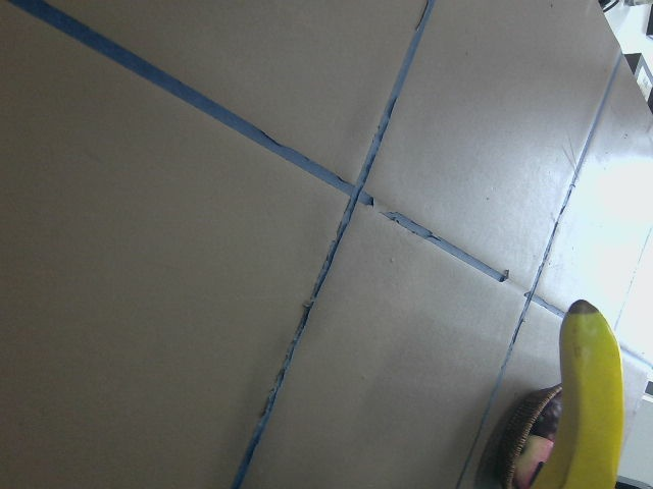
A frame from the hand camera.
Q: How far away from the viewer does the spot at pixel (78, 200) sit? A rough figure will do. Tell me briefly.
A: From where the picture was taken, the spot at pixel (78, 200) is about 29 cm away.
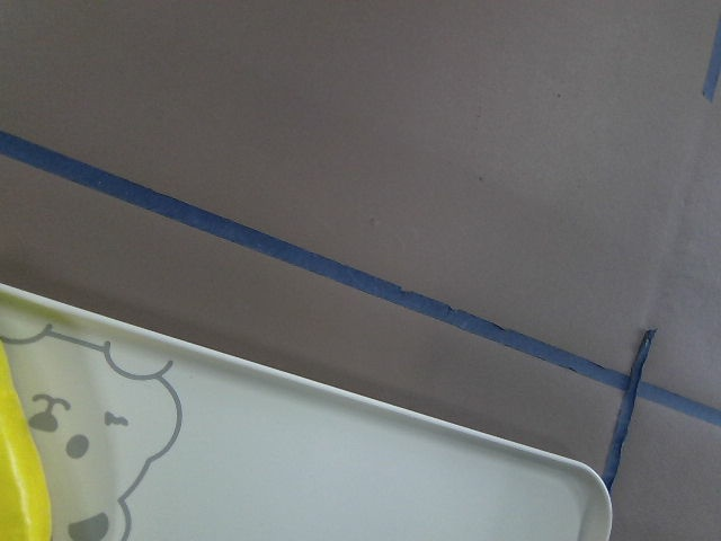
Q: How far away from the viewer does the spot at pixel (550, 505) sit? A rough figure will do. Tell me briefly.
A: From where the picture was taken, the spot at pixel (550, 505) is about 31 cm away.
